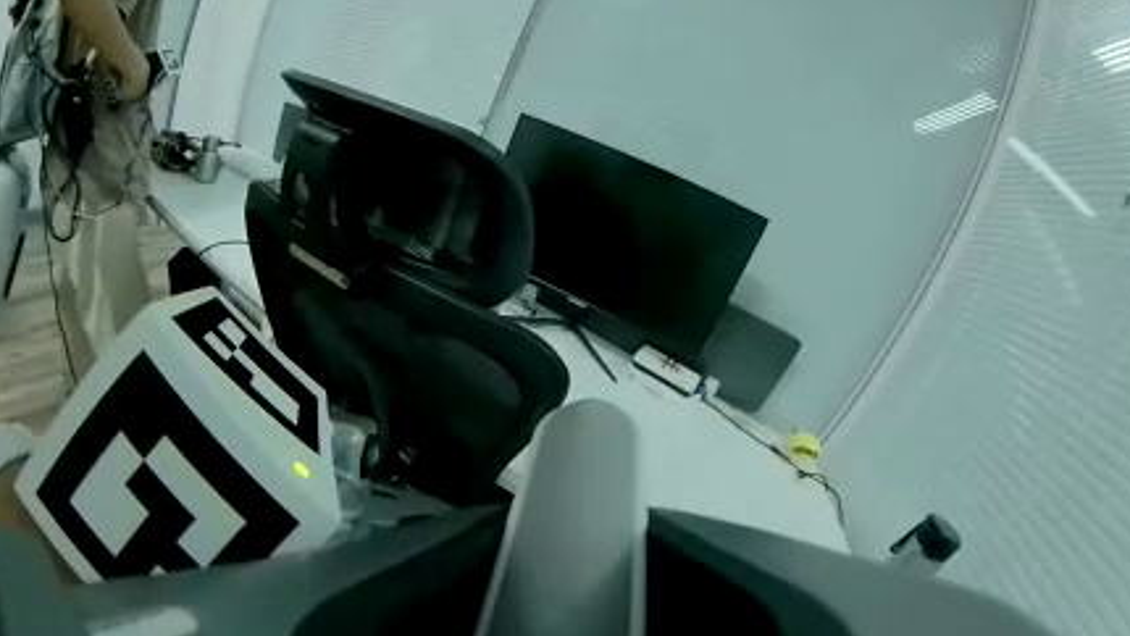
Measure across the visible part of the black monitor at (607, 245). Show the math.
Real size ≈ 34.9 cm
Endpoints: (581, 300), (646, 165)
Size in pixels = √((646 - 581)² + (300 - 165)²) = 150 px
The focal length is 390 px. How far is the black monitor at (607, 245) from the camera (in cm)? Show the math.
Depth = focal length · real size / size in pixels = 390 · 34.9 / 150 = 90.7 cm
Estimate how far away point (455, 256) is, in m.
0.38
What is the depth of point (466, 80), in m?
1.07
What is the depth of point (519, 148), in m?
0.91
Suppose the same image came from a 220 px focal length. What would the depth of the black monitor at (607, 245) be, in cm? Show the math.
Depth = focal length · real size / size in pixels = 220 · 34.9 / 150 = 51.2 cm
